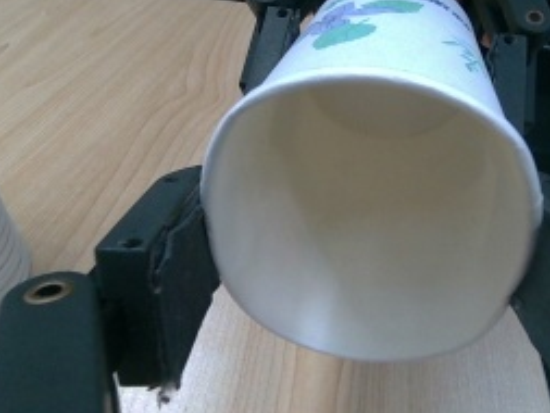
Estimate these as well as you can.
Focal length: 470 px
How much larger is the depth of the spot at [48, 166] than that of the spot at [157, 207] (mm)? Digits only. 203
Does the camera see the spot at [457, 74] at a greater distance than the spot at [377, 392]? no
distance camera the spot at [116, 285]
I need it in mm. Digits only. 77
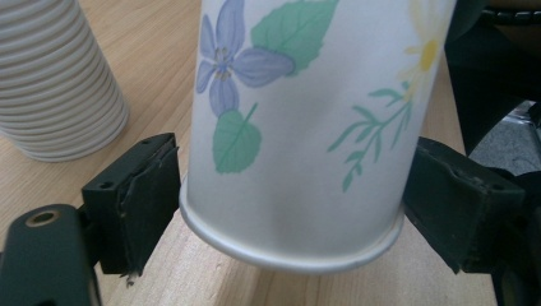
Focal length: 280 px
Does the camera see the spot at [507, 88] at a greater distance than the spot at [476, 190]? yes
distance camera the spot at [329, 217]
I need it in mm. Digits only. 63
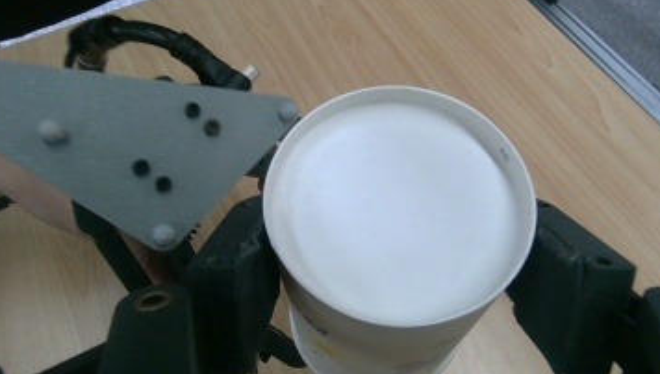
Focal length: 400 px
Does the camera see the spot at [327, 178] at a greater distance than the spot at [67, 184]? no
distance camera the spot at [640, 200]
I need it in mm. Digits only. 317
